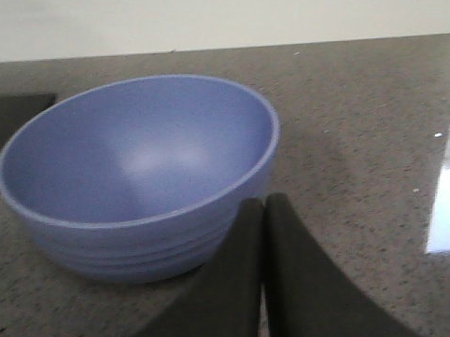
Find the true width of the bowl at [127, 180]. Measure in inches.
around 4.8 in

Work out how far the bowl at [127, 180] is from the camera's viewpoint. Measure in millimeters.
around 314 mm

